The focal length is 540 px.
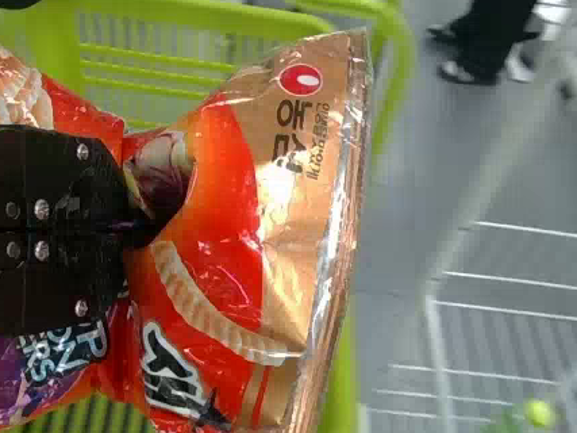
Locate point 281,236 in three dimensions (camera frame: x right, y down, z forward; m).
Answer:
(-0.002, 0.005, 0.136)

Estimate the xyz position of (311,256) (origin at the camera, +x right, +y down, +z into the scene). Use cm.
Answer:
(0.6, 1.0, 13.3)

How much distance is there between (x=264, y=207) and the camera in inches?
5.50

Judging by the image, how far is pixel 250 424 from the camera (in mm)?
133

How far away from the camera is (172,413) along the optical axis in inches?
5.61

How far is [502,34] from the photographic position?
6.698ft

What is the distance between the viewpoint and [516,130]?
16.23 inches

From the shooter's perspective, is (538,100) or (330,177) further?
(538,100)

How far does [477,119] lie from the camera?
201.4 cm

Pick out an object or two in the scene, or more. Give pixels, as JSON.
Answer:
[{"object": "green basket", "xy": [341, 420]}]

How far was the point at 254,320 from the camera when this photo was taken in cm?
13.4

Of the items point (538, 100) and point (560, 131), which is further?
point (560, 131)

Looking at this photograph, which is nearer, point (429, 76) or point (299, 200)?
point (299, 200)

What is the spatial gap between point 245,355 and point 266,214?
36 millimetres

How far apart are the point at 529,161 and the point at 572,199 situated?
0.205 metres

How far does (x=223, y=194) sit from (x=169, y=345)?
4.3cm

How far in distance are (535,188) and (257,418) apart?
6.197 ft

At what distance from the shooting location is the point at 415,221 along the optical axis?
1.615m
